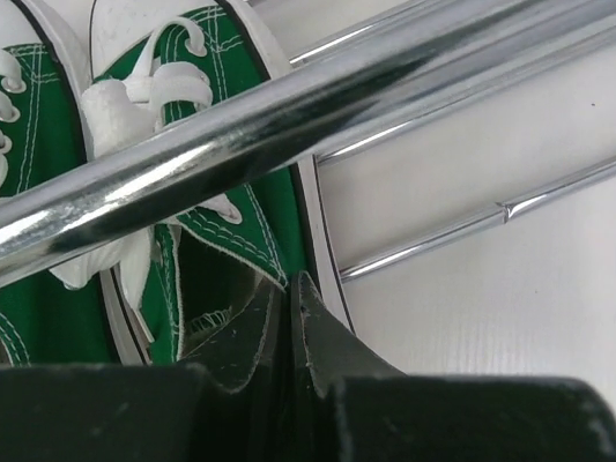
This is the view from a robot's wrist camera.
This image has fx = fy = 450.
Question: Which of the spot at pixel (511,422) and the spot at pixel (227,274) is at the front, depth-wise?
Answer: The spot at pixel (511,422).

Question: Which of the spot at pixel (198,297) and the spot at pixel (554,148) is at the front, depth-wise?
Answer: The spot at pixel (198,297).

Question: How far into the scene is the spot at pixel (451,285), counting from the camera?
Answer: Approx. 0.225 m.

